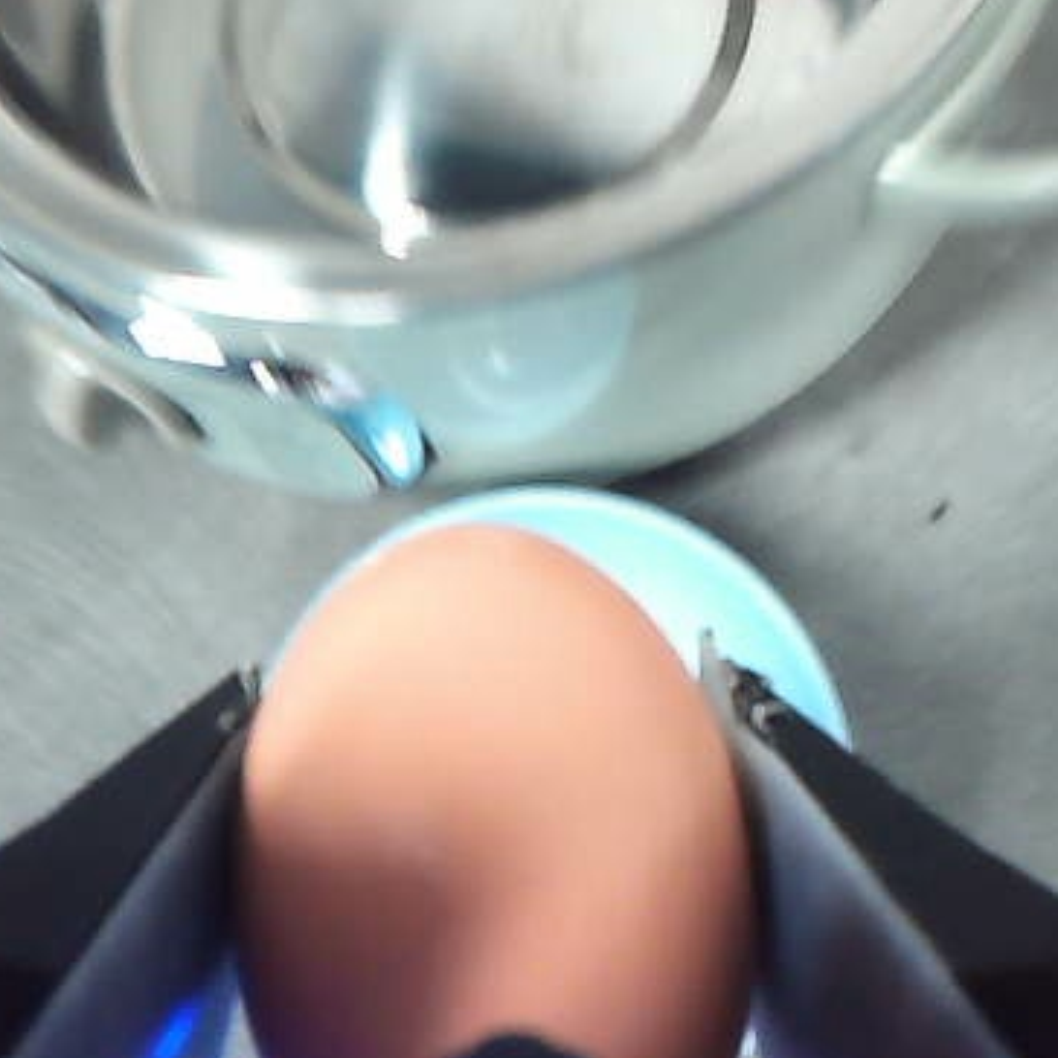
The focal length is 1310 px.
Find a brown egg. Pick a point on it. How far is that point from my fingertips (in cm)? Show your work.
Where the fingertips would meet: pixel (493, 699), depth ≈ 13.4 cm
Brown egg: pixel (492, 841), depth ≈ 9.6 cm
Forward = object depth - fingertip depth = 9.6 - 13.4 = -3.8 cm
Right of the fingertips ≈ 0.0 cm
Down from the fingertips ≈ 0.3 cm
Straight-line distance = sqrt(forward^2 + right^2 + down^2) = sqrt((-3.8)^2 + 0.0^2 + 0.3^2) = 3.8 cm
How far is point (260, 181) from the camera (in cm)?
32.5
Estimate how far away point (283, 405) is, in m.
0.235
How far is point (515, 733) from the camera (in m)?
0.101
